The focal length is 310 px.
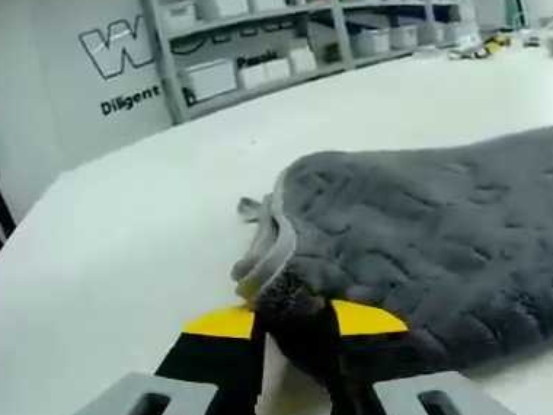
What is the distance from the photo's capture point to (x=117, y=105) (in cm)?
237.2

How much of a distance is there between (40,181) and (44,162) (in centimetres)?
17.9

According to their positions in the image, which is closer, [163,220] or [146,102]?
[163,220]

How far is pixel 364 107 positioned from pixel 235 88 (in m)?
2.191

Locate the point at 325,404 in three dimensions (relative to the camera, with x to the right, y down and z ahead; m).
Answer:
(0.019, 0.082, 0.108)

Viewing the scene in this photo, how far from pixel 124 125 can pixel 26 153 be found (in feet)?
3.268

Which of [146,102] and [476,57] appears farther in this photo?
[146,102]

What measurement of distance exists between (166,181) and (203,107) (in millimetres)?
2026

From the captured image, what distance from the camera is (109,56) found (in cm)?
219.0

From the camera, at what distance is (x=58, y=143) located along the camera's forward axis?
2218 mm

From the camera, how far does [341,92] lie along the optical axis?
2.541ft

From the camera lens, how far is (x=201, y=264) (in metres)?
0.226

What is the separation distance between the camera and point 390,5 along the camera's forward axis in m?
2.846

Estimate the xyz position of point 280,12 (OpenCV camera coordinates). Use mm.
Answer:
(17, -1553, 2118)

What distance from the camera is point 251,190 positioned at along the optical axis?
1.083ft

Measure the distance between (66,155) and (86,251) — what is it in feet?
8.701

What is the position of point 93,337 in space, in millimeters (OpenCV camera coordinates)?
(-124, 92, 171)

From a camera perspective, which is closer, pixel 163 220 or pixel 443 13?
pixel 163 220

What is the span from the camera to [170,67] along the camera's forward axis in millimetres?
1965

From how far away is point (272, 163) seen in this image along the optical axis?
388 mm

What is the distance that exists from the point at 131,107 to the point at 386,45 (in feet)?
9.239

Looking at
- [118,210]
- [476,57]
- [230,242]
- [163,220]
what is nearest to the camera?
[230,242]

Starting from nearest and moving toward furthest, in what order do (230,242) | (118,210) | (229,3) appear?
(230,242), (118,210), (229,3)
